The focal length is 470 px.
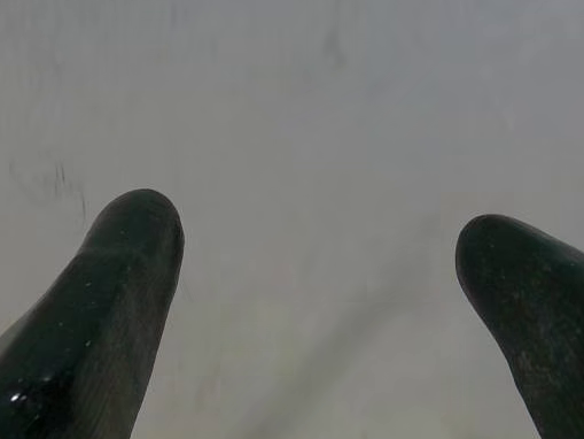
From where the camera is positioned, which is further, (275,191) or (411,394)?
(411,394)

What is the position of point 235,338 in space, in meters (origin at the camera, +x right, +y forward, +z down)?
(-0.039, 0.324, 0.081)

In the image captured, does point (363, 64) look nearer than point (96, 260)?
No

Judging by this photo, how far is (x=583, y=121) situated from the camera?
25.1 centimetres

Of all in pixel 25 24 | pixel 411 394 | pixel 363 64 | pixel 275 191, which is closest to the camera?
pixel 25 24

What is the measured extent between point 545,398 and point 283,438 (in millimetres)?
379

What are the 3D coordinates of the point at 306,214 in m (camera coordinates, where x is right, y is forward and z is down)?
(0.008, 0.269, -0.003)

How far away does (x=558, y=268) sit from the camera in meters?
0.075

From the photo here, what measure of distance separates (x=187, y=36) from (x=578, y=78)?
0.194 metres

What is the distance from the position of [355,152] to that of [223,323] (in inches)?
5.76

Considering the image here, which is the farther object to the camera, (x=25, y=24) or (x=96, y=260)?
(x=25, y=24)

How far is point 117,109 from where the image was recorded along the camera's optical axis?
0.695 ft

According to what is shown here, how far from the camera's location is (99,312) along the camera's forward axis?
6.3 cm

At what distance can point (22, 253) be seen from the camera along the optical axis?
0.254 m

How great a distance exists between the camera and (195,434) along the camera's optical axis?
1.279 ft

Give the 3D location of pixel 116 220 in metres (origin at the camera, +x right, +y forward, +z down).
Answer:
(-0.032, 0.086, 0.000)

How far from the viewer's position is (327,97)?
0.224 metres

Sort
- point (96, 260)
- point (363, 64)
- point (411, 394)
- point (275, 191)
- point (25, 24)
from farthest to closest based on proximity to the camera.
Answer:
point (411, 394) → point (275, 191) → point (363, 64) → point (25, 24) → point (96, 260)

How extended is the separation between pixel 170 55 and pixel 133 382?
16.1 centimetres

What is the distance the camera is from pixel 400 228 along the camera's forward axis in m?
0.285

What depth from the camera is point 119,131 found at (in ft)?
0.718

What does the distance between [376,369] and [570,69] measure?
0.249 meters

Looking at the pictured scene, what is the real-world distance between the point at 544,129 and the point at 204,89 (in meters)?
0.181
